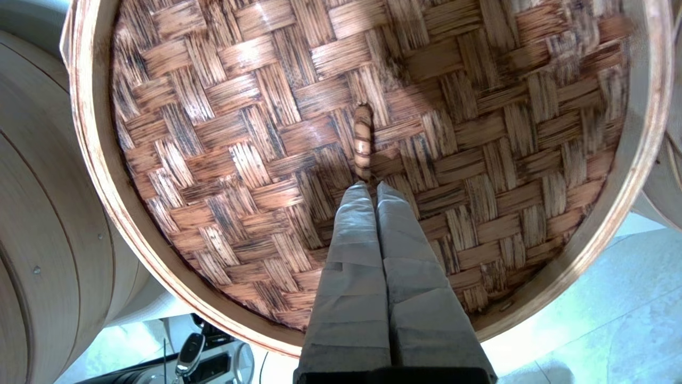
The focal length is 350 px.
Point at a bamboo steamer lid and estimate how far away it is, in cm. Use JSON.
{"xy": [493, 80], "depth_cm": 15.5}
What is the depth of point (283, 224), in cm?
18.0
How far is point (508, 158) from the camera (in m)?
0.167
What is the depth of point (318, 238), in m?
0.183
